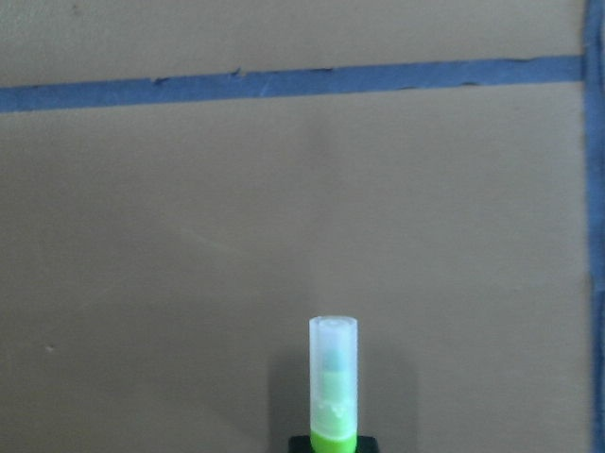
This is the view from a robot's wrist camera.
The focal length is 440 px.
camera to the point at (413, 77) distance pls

Approximately 168 mm.

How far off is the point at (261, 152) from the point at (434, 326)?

My estimate is 94 mm.

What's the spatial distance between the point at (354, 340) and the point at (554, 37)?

The distance is about 137 mm.

